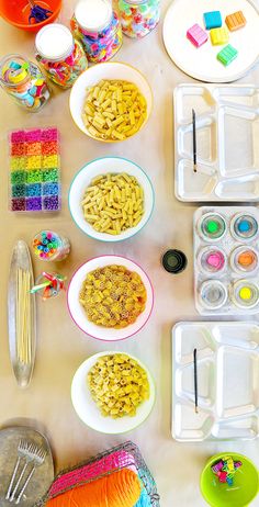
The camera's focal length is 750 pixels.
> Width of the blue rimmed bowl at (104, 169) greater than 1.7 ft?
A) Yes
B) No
B
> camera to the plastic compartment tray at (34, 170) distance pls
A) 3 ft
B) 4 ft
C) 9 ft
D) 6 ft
D
